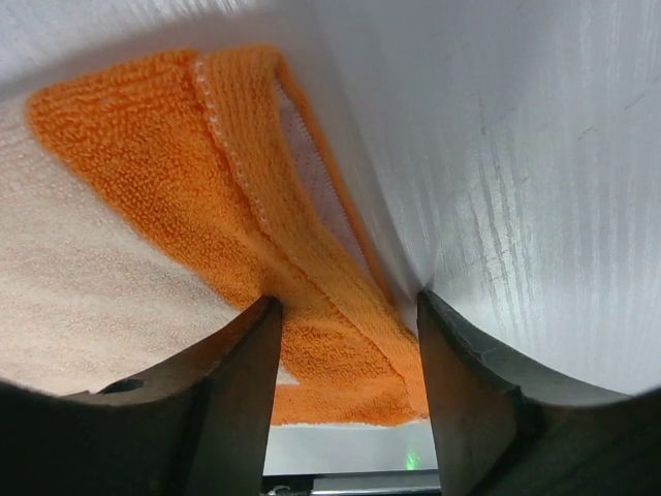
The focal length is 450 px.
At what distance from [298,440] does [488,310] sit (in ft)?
0.526

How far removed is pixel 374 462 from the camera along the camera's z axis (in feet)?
0.928

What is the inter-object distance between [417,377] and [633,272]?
83 millimetres

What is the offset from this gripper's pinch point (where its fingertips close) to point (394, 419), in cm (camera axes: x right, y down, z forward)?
(2.2, 5.8, 4.6)

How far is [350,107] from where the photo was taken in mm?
98

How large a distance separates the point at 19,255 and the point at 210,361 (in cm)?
8.2

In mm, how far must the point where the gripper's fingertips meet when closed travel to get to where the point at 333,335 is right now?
13

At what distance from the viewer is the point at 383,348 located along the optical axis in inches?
6.14

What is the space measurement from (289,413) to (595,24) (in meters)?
0.178

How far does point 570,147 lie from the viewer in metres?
0.100

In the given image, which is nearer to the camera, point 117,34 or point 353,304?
point 117,34

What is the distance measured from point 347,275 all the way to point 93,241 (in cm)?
7.1

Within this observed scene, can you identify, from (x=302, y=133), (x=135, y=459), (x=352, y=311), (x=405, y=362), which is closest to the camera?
(x=135, y=459)

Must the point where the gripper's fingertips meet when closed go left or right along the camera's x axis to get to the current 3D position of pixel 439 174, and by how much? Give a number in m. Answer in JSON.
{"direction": "right", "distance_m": 0.021}

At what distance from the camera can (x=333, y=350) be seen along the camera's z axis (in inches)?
6.17

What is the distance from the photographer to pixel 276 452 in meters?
0.278

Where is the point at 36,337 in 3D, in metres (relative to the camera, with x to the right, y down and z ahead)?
(-0.108, 0.033, 0.168)

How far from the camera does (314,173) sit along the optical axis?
0.109 metres

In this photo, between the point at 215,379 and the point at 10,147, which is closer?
the point at 215,379

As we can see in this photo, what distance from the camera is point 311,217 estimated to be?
114 mm

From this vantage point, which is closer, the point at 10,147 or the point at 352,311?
the point at 10,147

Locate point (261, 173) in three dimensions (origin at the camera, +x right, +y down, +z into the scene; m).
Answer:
(-0.015, -0.017, 0.103)

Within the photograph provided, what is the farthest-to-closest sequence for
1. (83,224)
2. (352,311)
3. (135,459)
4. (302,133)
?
(352,311) > (83,224) > (302,133) > (135,459)

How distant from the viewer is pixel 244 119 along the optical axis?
0.307 ft

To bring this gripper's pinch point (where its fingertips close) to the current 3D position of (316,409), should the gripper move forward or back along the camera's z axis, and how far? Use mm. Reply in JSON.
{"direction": "forward", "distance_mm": 43}

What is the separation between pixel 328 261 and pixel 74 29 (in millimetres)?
77

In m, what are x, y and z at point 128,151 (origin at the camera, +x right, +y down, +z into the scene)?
(-0.045, -0.021, 0.101)
